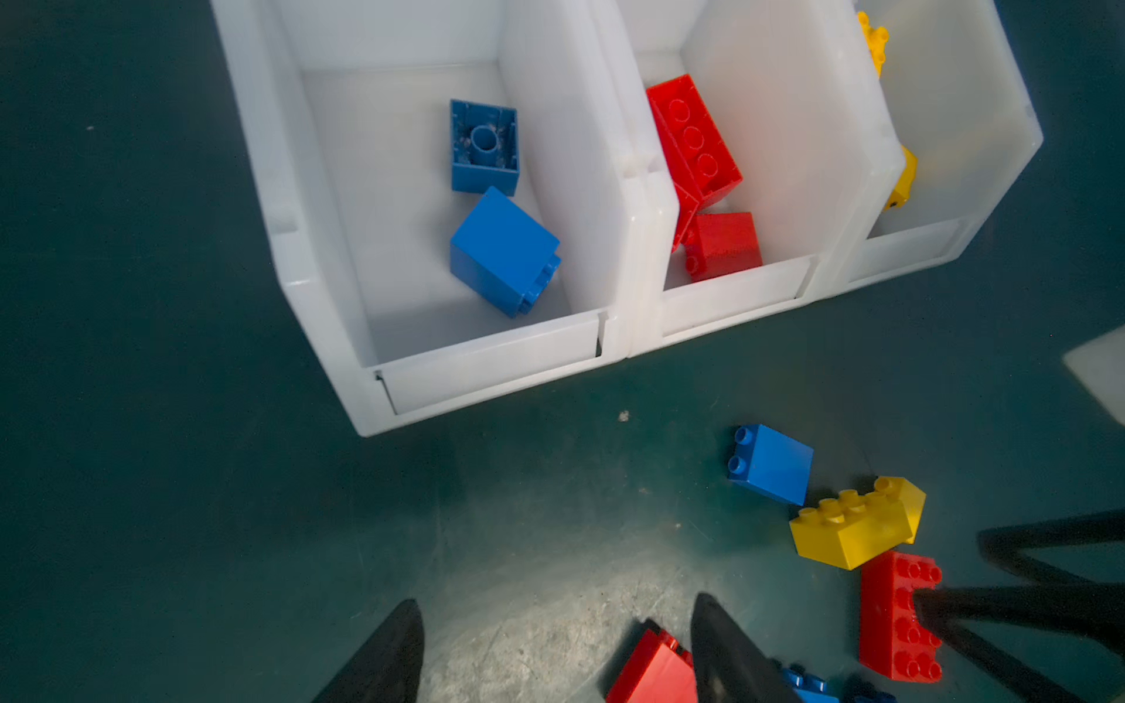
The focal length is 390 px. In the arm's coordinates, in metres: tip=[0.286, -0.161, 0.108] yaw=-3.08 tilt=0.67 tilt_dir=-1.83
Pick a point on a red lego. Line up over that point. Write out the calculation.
Red lego: at (900, 645)
Spot straight below the gripper: (501, 519)
Gap right in the picture ≈ 0.223 m
Gap up in the picture ≈ -0.072 m
Picture right, in the arm's axes = (cos(yaw), sin(yaw)) = (cos(-3.08), sin(-3.08)) = (-0.998, -0.062)
Picture up, in the arm's axes = (-sin(yaw), cos(yaw)) = (0.062, -0.998)
Move = gap right × picture right + gap up × picture up = 0.223 × (-0.998, -0.062) + (-0.072) × (0.062, -0.998) = (-0.227, 0.058) m
Target = tip + move = (0.286, -0.161) + (-0.227, 0.058) = (0.059, -0.103) m
Length of the move = √((-0.227)² + 0.058²) = 0.234 m
Already lined up (within 0.02 m)? 0.234 ≥ 0.02, so no
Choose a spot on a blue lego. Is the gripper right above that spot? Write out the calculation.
Blue lego: at (501, 247)
Spot straight below the gripper: (501, 519)
Gap right in the picture ≈ -0.007 m
Gap up in the picture ≈ 0.114 m
Picture right, in the arm's axes = (cos(yaw), sin(yaw)) = (cos(-3.08), sin(-3.08)) = (-0.998, -0.062)
Picture up, in the arm's axes = (-sin(yaw), cos(yaw)) = (0.062, -0.998)
Move = gap right × picture right + gap up × picture up = -0.007 × (-0.998, -0.062) + 0.114 × (0.062, -0.998) = (0.014, -0.113) m
Target = tip + move = (0.286, -0.161) + (0.014, -0.113) = (0.300, -0.274) m
Length of the move = √(0.014² + (-0.113)²) = 0.114 m
Lined up (within 0.02 m)? 0.114 ≥ 0.02, so no
